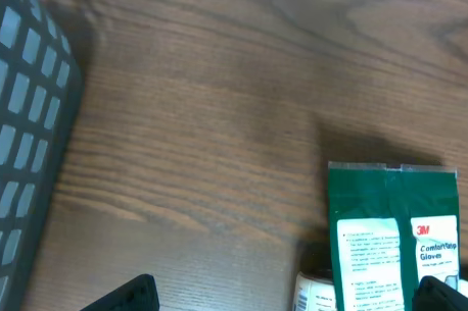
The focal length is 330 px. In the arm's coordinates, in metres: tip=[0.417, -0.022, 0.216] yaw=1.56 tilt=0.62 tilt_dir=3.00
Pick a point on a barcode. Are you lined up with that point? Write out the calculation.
Barcode: pixel (302, 300)
Going straight down, the gripper lands at: (259, 250)
Offset right in the image ~ 0.034 m
Offset up in the image ~ -0.038 m
Image right, in the arm's axes = (cos(yaw), sin(yaw)) = (cos(1.56), sin(1.56)) = (0.011, 1.000)
Image up, in the arm's axes = (-sin(yaw), cos(yaw)) = (-1.000, 0.011)
Move = offset right * image right + offset up * image up = 0.034 * (0.011, 1.000) + (-0.038) * (-1.000, 0.011) = (0.038, 0.034) m
Target = tip + move = (0.417, -0.022) + (0.038, 0.034) = (0.455, 0.012) m
Distance to move = sqrt(0.038**2 + 0.034**2) = 0.051 m
Lined up (within 0.02 m)? 0.051 >= 0.02, so no
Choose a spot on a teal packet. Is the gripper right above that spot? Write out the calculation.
Teal packet: pixel (393, 204)
Going straight down, the gripper lands at: (259, 250)
Offset right in the image ~ 0.098 m
Offset up in the image ~ 0.039 m
Image right, in the arm's axes = (cos(yaw), sin(yaw)) = (cos(1.56), sin(1.56)) = (0.011, 1.000)
Image up, in the arm's axes = (-sin(yaw), cos(yaw)) = (-1.000, 0.011)
Move = offset right * image right + offset up * image up = 0.098 * (0.011, 1.000) + 0.039 * (-1.000, 0.011) = (-0.038, 0.098) m
Target = tip + move = (0.417, -0.022) + (-0.038, 0.098) = (0.379, 0.076) m
Distance to move = sqrt((-0.038)**2 + 0.098**2) = 0.105 m
Lined up (within 0.02 m)? 0.105 >= 0.02, so no
